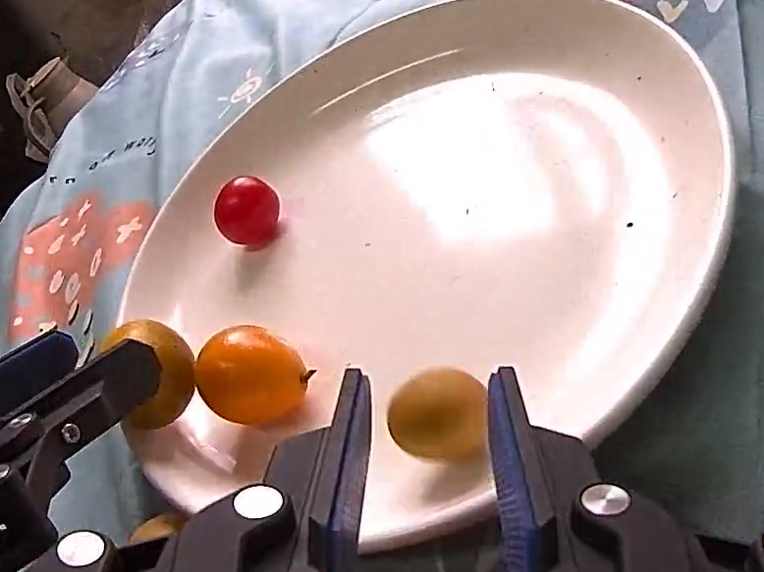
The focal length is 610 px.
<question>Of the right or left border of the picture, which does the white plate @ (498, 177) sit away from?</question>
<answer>Left.</answer>
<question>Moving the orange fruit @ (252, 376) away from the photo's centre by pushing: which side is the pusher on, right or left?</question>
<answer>Right.</answer>
